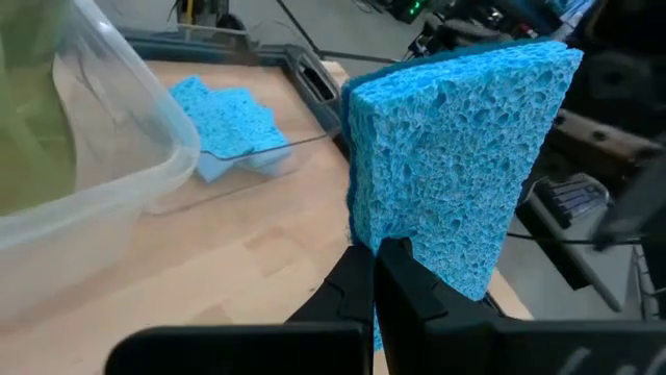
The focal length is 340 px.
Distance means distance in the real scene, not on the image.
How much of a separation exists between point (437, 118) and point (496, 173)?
34 mm

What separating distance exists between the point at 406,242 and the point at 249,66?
486 millimetres

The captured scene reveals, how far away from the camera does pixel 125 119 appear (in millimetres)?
221

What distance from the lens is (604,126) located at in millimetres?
168

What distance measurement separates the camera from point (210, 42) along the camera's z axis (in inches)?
17.81

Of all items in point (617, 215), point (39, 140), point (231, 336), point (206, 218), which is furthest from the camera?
point (206, 218)

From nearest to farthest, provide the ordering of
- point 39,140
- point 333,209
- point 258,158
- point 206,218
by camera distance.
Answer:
point 39,140
point 206,218
point 258,158
point 333,209

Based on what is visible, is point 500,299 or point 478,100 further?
point 500,299

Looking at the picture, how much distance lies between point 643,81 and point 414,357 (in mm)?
181

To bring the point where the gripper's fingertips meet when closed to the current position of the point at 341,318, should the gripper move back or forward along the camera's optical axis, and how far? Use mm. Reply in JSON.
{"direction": "back", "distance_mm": 50}

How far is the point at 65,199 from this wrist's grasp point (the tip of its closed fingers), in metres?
0.120

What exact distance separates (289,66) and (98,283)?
1.407 feet

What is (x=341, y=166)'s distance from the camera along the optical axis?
51.1 centimetres

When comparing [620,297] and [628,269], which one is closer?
[620,297]

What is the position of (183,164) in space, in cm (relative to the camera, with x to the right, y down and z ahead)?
(-7.9, -1.4, 17.4)

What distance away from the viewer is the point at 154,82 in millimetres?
197

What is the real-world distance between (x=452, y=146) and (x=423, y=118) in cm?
1.5

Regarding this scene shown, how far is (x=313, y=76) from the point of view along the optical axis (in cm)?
57.2

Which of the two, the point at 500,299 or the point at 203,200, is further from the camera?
the point at 500,299

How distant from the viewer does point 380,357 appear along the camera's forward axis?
1.165 ft

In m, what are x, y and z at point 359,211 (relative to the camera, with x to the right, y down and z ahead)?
(0.007, 0.006, 0.097)

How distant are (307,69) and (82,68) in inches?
15.62

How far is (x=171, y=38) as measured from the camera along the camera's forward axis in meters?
0.422

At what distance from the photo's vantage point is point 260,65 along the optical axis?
530mm

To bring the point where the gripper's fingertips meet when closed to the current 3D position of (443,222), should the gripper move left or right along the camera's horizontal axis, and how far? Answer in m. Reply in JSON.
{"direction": "right", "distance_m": 0.025}

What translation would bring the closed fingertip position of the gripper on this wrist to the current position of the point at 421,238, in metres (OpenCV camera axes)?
(0.018, -0.004, 0.000)

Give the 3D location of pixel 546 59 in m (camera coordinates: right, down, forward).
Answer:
(0.058, -0.036, 0.091)
